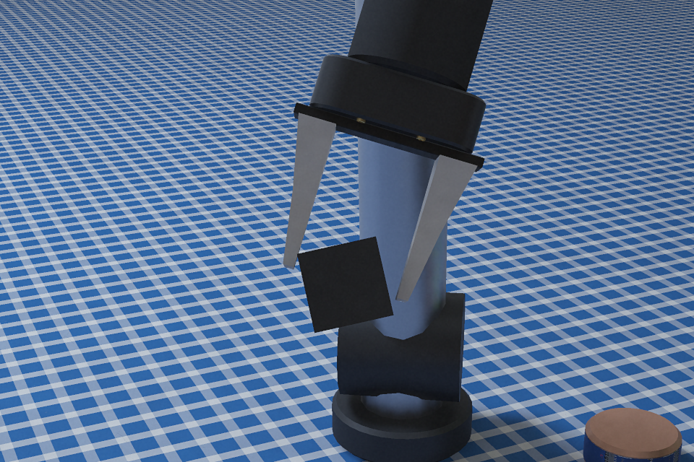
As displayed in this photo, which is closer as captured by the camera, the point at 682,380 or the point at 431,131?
the point at 431,131

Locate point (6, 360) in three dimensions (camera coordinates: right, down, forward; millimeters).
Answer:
(-364, 139, 1244)

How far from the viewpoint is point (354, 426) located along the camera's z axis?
1.05 m

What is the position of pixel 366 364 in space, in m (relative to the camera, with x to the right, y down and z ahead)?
(0.017, 0.118, 1.028)

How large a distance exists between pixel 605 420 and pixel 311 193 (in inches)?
20.78

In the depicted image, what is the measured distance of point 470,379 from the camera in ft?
3.95

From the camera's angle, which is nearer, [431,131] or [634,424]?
[431,131]

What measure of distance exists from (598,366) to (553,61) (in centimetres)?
151.4

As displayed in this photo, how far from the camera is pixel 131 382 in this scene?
1196 millimetres

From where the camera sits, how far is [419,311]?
1011mm

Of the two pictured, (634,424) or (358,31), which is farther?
(634,424)

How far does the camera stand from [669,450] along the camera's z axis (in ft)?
3.31

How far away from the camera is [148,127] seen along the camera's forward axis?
2.12m

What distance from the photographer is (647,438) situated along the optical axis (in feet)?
3.36

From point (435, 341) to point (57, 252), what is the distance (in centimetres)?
69.8

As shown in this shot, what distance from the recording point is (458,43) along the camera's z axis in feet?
2.04

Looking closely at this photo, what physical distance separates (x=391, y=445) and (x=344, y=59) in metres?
0.50
